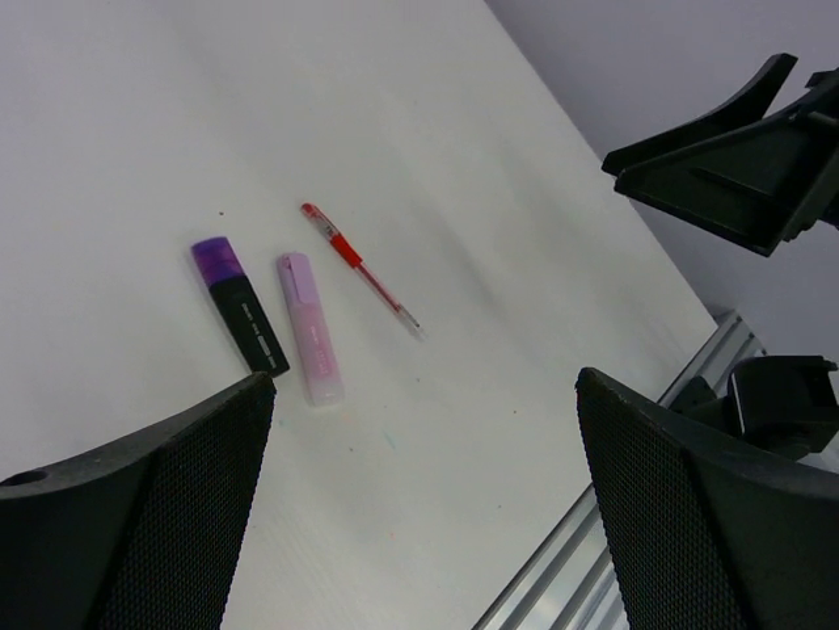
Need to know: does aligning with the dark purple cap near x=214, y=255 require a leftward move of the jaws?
Yes

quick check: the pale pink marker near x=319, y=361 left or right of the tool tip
left

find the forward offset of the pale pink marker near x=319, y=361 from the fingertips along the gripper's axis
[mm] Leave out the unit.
124

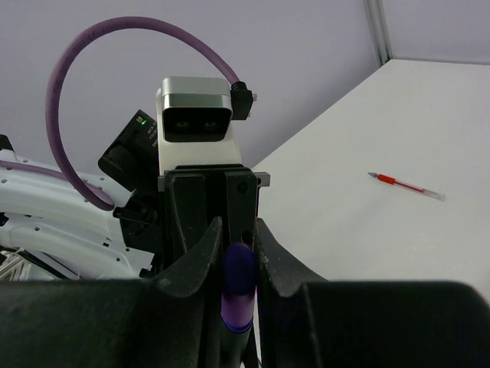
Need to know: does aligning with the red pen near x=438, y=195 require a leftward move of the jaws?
No

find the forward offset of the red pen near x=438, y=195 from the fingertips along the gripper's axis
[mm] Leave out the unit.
202

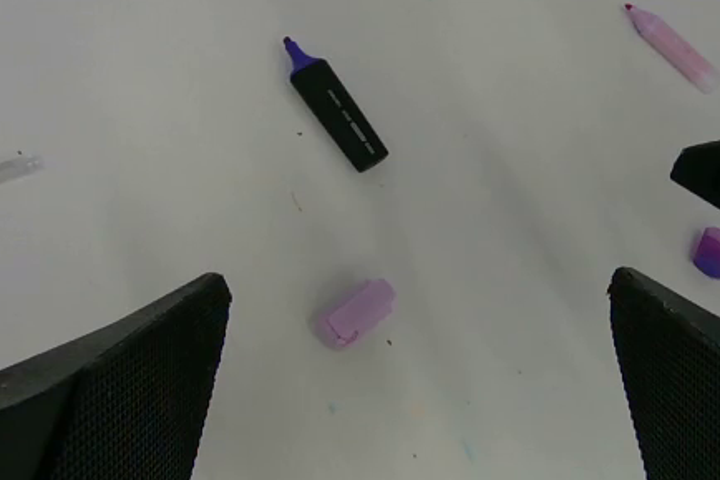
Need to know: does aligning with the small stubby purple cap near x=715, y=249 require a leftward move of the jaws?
No

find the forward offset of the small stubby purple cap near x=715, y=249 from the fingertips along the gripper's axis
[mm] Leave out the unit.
190

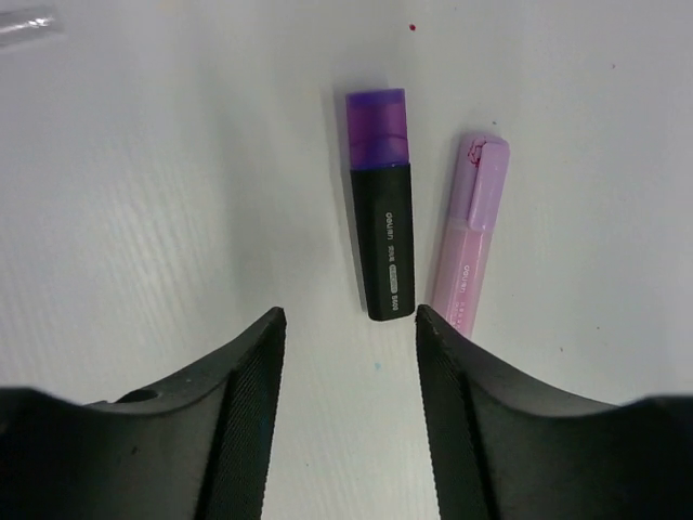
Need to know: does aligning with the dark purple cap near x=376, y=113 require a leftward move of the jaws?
No

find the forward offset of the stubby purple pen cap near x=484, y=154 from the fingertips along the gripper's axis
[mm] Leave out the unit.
80

